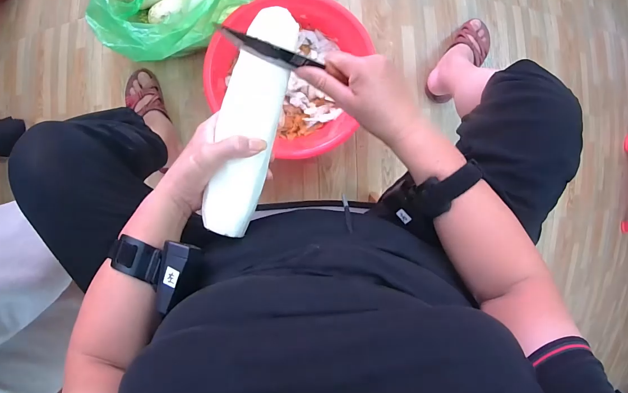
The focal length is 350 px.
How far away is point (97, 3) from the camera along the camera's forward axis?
17.64 inches

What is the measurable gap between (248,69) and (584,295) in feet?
4.296

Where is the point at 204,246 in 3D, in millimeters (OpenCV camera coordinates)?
(-110, 51, 336)

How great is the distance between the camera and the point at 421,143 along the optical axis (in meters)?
0.312

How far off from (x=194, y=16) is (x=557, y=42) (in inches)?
37.06

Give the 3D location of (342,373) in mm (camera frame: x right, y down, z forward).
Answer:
(15, 97, 170)

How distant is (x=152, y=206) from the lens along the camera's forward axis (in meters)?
0.309

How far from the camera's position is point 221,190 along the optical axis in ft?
1.042

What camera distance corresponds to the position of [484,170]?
1.083ft

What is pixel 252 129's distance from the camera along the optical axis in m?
0.337

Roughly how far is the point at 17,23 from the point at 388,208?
3.365ft

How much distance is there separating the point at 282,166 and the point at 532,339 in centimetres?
59.9

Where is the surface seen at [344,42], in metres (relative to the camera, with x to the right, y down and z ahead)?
(0.063, -0.317, 0.664)

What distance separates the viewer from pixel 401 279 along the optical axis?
0.269 metres

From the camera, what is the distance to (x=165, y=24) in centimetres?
49.4

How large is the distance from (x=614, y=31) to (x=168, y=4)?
1.354m

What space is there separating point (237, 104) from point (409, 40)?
544 mm

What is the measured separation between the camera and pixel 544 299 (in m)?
0.255
